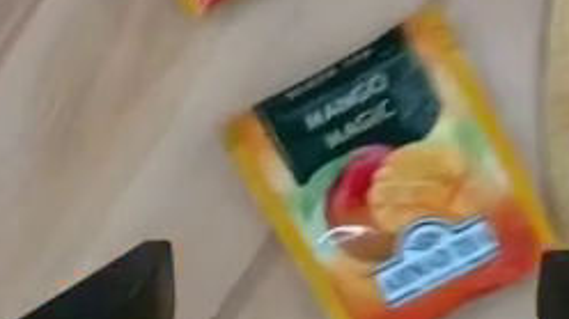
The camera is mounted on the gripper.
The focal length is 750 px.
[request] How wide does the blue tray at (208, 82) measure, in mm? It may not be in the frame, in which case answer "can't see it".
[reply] can't see it
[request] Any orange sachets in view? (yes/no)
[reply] yes
